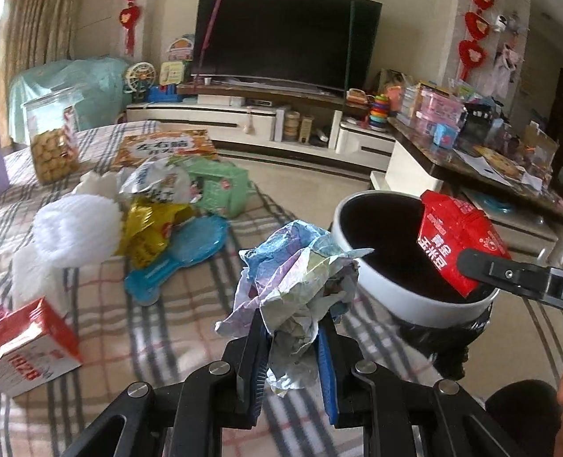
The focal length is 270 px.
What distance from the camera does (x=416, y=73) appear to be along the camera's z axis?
1.520 meters

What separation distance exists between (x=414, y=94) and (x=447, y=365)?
3.987ft

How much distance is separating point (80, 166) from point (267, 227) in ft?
1.225

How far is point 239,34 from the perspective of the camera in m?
1.409

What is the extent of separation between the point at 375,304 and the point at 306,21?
1744mm

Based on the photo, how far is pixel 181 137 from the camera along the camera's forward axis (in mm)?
423

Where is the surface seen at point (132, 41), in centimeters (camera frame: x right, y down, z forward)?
(-118.2, -150.2, 153.2)

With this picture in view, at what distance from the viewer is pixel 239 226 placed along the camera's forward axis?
263 mm

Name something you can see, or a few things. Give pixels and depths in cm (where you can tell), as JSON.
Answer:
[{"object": "white foam net", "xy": [75, 229]}, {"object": "tabletop", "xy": [182, 306], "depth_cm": 19.1}, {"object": "yellow wrapper", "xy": [151, 226], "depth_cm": 19.5}, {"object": "flat orange box", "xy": [164, 149], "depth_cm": 37.9}, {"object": "pale green pack", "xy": [222, 187], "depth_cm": 27.0}]

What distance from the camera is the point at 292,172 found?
1.620m

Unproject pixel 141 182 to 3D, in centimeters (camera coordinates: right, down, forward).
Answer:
(-11.9, -4.1, 20.9)

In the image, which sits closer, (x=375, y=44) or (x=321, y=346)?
(x=321, y=346)

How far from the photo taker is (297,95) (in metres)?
1.509

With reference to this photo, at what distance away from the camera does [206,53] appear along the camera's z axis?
1481 millimetres

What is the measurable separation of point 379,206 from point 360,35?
1557 millimetres

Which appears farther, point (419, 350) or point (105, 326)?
point (419, 350)

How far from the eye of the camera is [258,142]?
166.4 cm
